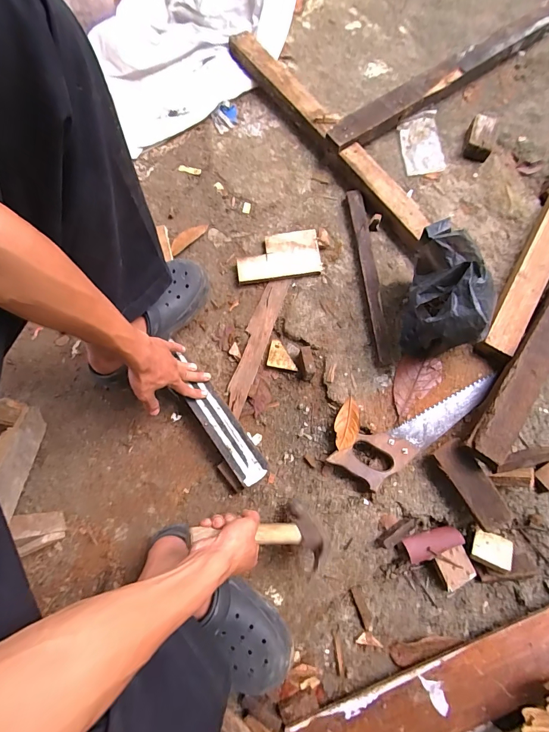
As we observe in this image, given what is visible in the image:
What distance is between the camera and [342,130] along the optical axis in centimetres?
77.8

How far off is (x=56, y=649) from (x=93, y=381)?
54.0 centimetres

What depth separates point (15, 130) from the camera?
28.0cm

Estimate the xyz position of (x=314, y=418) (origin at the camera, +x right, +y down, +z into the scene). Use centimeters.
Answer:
(7.7, 10.2, 69.2)

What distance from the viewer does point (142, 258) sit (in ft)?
1.61

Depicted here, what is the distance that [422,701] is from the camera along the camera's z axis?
1.659 feet

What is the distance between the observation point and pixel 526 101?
2.892 feet

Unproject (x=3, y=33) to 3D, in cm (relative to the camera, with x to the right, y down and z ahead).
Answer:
(-18.3, -22.5, 23.9)

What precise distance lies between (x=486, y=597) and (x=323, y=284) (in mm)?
631

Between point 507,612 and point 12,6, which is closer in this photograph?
point 12,6

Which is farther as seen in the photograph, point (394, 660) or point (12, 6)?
point (394, 660)

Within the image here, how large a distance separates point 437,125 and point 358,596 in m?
1.02

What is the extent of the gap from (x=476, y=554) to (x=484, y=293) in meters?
0.43

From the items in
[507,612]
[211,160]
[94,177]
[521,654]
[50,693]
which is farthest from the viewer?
[211,160]

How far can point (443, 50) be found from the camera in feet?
3.07

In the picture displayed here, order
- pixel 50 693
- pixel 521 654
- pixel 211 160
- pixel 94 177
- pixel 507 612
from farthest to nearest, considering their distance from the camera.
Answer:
1. pixel 211 160
2. pixel 507 612
3. pixel 521 654
4. pixel 94 177
5. pixel 50 693

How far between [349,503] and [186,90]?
3.358 ft

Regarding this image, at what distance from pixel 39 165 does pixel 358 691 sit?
2.534 ft

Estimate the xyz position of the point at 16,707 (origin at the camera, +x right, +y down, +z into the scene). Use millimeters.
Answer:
(-160, 212, 220)

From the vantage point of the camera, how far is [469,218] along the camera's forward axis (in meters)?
0.79

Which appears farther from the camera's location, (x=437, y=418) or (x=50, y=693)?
(x=437, y=418)

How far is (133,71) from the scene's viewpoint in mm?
860

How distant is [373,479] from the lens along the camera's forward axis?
1.988 feet
